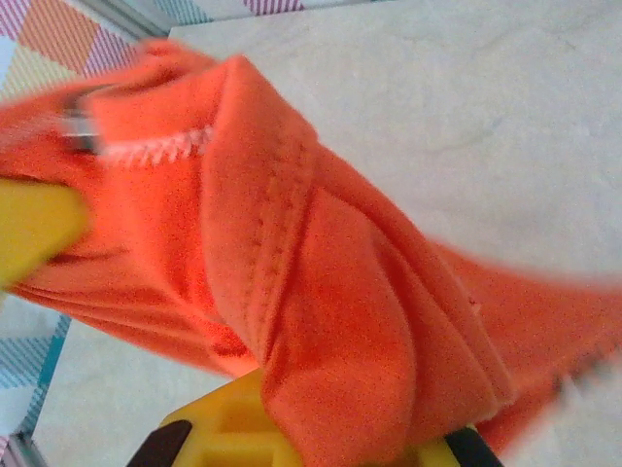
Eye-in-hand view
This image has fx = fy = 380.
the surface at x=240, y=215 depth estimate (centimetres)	7
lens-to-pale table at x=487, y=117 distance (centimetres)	30
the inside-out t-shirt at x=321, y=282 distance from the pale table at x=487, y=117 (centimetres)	29
